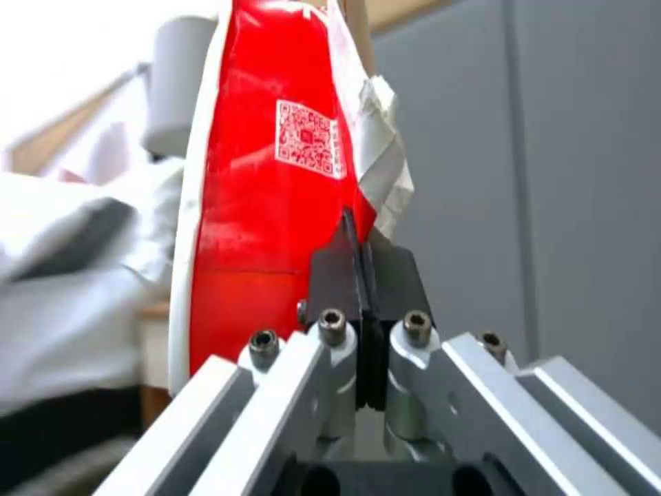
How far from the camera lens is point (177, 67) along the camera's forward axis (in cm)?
83.8

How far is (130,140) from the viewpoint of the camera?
121.0 cm

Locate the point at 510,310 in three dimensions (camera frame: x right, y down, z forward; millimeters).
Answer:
(384, 99, 715)

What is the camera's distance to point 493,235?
2.367 ft

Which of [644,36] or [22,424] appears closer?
[644,36]

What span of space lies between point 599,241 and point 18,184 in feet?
4.16

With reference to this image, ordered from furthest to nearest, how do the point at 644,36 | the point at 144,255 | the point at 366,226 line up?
the point at 144,255 > the point at 644,36 > the point at 366,226

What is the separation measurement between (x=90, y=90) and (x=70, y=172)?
0.27 m

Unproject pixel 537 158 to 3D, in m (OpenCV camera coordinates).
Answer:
(0.415, -0.136, 0.671)

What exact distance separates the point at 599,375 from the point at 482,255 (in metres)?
0.27

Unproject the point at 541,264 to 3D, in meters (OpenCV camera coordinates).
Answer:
(0.430, 0.025, 0.681)

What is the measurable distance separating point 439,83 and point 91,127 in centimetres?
135.9

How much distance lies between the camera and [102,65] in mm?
1347

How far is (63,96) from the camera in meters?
1.50

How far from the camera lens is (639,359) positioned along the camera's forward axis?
24.19 inches

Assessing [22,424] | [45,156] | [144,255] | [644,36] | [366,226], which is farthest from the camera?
[45,156]

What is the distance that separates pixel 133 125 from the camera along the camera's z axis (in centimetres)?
120.0

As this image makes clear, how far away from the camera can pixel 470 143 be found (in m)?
0.73

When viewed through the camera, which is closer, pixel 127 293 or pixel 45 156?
pixel 127 293

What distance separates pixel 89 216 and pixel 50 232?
11.1 centimetres

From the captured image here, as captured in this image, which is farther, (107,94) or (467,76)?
(107,94)

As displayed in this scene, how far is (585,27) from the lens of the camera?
0.62 meters

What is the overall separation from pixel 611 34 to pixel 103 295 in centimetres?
117.1
